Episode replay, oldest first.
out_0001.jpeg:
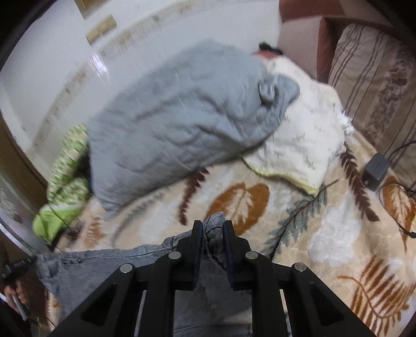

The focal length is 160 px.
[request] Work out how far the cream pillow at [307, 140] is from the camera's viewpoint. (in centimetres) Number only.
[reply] 24.3
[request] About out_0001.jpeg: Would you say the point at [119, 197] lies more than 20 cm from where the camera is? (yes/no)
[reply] yes
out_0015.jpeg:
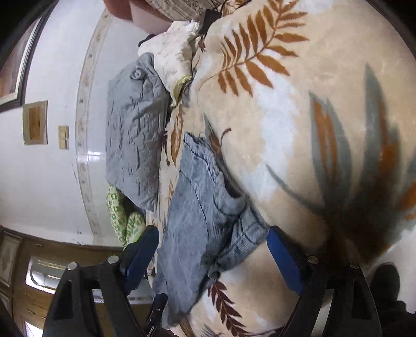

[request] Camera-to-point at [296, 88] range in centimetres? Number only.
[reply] 8.7
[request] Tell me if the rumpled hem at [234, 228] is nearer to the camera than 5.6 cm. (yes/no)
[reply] no
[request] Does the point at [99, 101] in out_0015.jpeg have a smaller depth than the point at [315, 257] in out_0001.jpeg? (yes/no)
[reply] no
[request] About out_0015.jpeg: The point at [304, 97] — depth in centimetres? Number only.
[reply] 8.3
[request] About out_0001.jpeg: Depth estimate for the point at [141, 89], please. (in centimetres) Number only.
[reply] 38.0
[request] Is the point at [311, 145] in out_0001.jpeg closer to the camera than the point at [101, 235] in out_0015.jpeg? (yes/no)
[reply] yes
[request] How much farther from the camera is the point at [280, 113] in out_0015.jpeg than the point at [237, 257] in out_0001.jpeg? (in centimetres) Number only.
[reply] 2.8
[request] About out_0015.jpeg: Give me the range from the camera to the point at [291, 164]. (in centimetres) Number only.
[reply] 9.7
